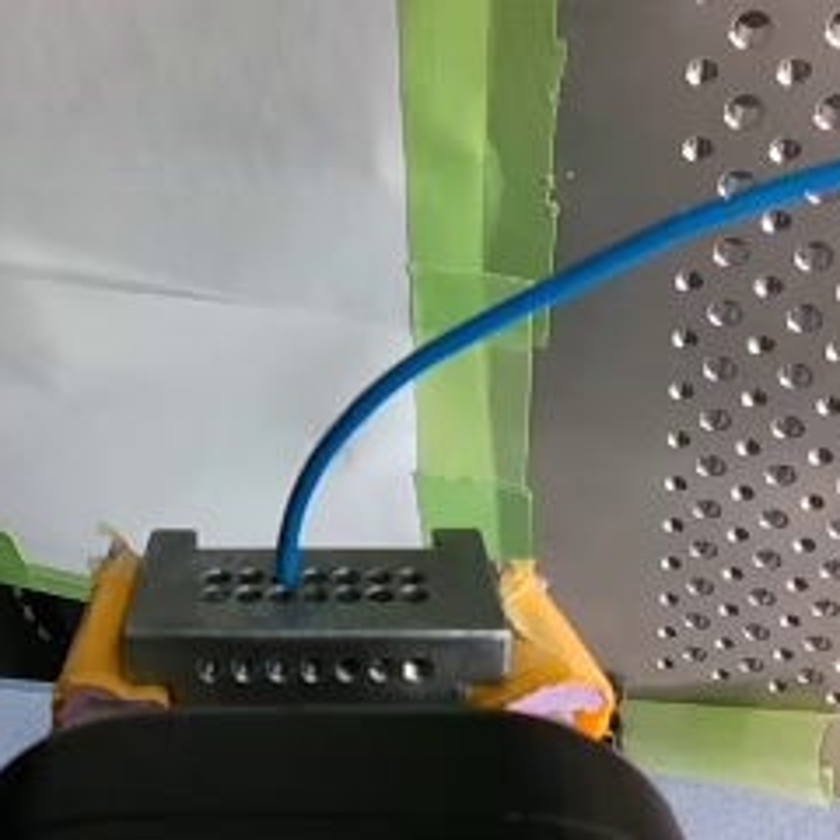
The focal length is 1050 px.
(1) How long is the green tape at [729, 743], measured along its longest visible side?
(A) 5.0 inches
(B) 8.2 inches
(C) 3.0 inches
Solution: C
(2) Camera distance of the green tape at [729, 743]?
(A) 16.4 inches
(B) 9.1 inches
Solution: A
